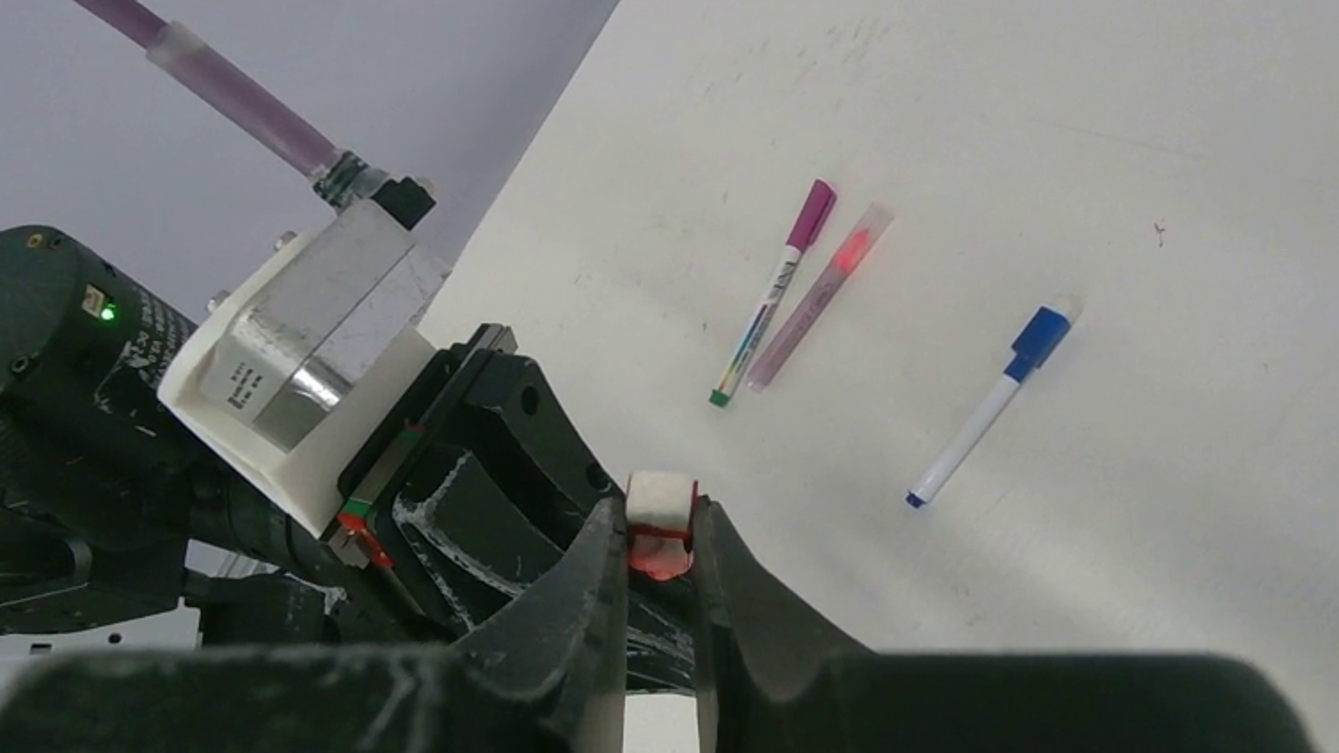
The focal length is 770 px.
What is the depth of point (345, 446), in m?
0.182
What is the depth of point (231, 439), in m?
0.156
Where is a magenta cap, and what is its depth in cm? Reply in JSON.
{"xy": [823, 196], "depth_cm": 43.1}
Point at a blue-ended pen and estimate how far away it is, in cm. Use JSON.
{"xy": [1048, 325], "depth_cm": 32.9}
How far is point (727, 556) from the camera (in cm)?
10.7
